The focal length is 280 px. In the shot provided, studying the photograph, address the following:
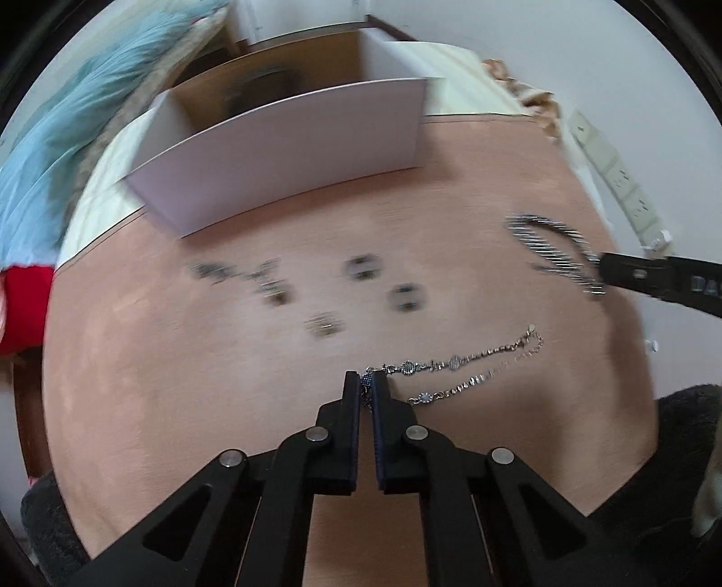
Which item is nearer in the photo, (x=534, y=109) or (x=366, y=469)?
(x=366, y=469)

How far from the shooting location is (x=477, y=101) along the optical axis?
0.202m

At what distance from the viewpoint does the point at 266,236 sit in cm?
15.9

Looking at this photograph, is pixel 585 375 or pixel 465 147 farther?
pixel 465 147

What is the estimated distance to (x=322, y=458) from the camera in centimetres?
7.0

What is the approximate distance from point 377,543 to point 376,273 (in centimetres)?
14.6

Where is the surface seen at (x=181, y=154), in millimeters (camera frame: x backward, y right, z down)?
(-103, -93, -78)

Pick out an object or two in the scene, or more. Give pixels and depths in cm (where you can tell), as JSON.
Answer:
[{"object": "pink mat", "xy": [180, 361], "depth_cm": 13.7}, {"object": "thin beaded bracelet", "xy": [455, 363]}]

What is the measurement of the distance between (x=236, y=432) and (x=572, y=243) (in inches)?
9.60

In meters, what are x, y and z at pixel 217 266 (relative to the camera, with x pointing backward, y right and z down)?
(-0.155, -0.091, -0.025)

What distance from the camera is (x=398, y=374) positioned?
0.432 ft

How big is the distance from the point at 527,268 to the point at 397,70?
0.152 metres

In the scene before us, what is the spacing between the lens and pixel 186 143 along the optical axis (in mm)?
99

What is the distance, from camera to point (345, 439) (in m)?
0.078

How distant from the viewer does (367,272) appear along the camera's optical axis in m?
0.149

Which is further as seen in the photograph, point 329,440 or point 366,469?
point 366,469

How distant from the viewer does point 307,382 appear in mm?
132

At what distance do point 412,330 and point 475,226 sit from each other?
7.7cm
